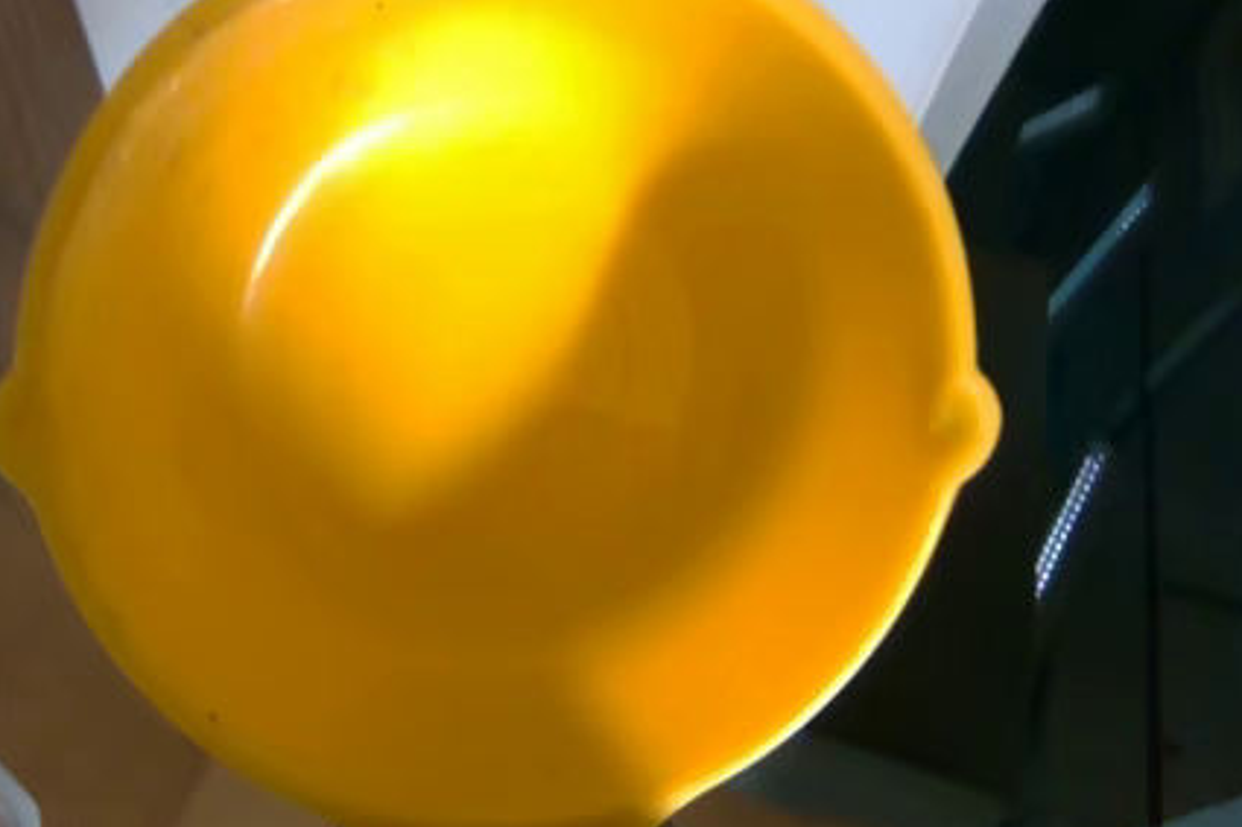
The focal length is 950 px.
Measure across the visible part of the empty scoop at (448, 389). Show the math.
Actual size ~ 7.3 cm
Edge pixels: (93, 120), (840, 687)
Apparent size = sqrt((840 - 93)**2 + (687 - 120)**2) = 938 px
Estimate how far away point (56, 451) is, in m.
0.071
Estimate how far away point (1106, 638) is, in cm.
272.8
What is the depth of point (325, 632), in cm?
8.5
